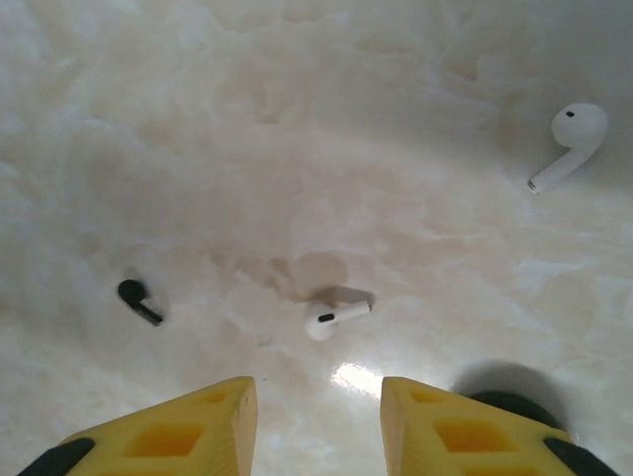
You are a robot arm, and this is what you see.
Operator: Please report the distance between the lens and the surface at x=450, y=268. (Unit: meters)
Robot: 0.166 meters
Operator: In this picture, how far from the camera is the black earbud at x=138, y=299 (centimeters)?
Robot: 22.9 centimeters
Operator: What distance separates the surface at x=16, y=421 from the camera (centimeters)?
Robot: 31.0 centimeters
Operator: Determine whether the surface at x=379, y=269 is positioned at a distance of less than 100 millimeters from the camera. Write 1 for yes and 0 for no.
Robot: 0
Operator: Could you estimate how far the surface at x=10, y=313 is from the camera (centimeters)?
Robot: 29.1 centimeters
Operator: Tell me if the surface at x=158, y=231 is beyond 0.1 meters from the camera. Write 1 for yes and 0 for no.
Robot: 1
